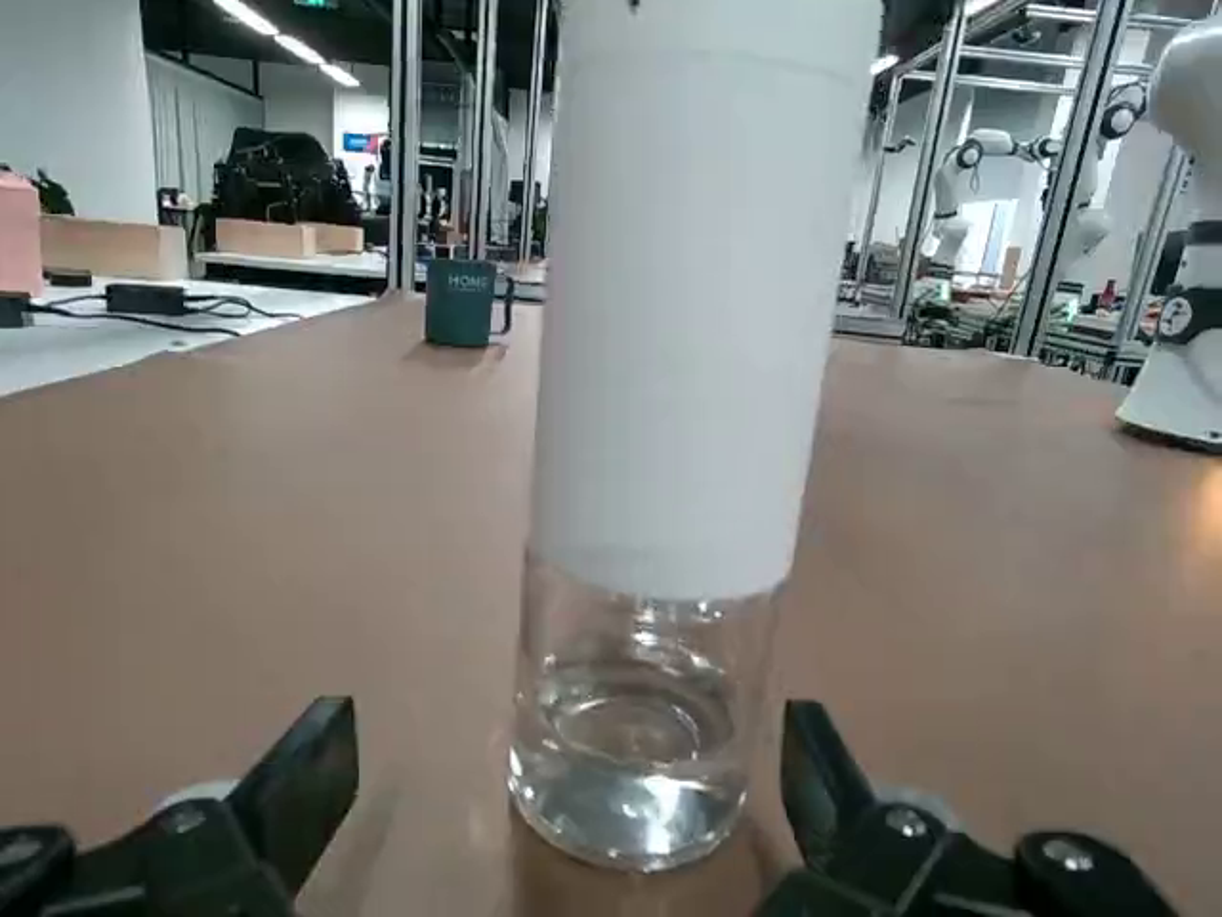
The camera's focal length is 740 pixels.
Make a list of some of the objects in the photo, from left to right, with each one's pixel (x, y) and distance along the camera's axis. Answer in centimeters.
1. black power adapter: [14, 306], 76.9 cm
2. black power adapter: [54, 276], 112.2 cm
3. cardboard box: [113, 249], 130.2 cm
4. black power adapter: [119, 297], 93.5 cm
5. cardboard box: [298, 241], 217.7 cm
6. dark green mug: [459, 293], 83.7 cm
7. clear bottle with white label: [701, 182], 12.0 cm

